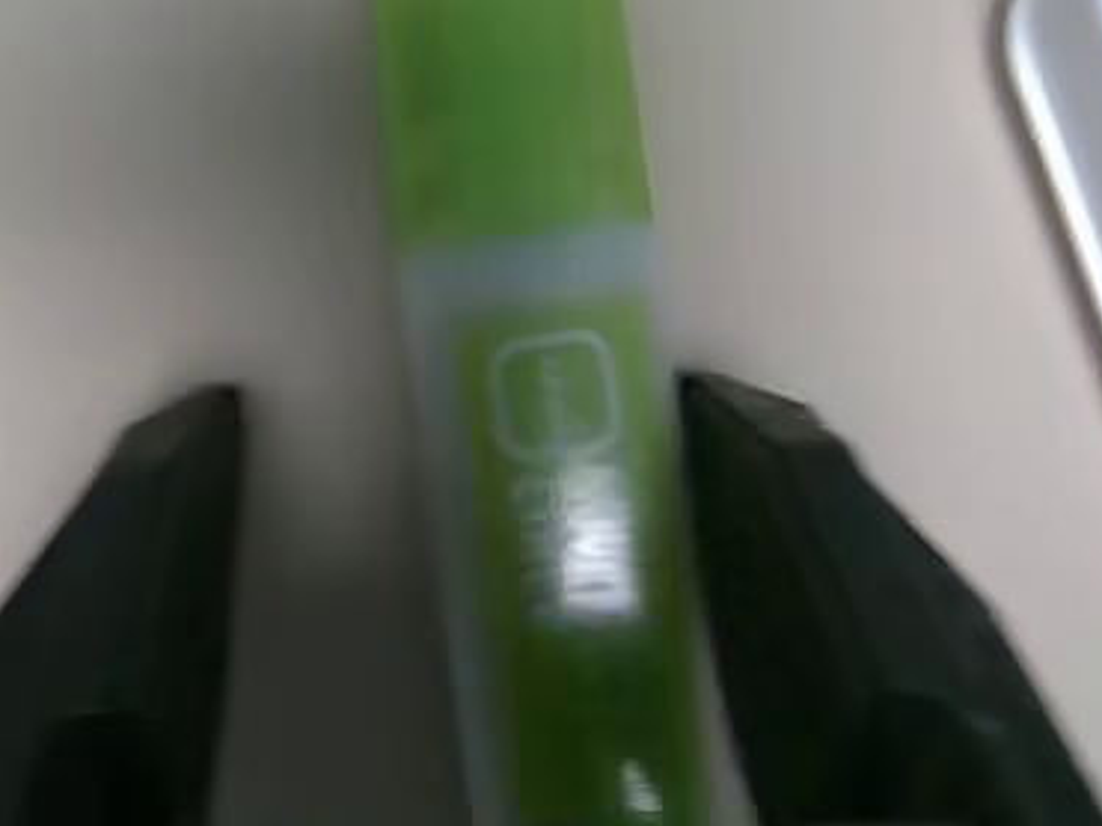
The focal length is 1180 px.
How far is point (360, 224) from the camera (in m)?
0.128
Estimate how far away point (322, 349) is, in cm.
12.7
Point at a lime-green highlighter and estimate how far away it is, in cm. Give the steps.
Pixel: (527, 259)
Edges: (413, 402), (667, 370)
Size in the image = sqrt((667 - 413)**2 + (402 - 370)**2) = 256 px
True size ~ 2.5 cm
Depth = focal length * true size / size in the image = 1180 * 2.5 / 256 = 11.5 cm
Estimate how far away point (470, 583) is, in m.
0.115
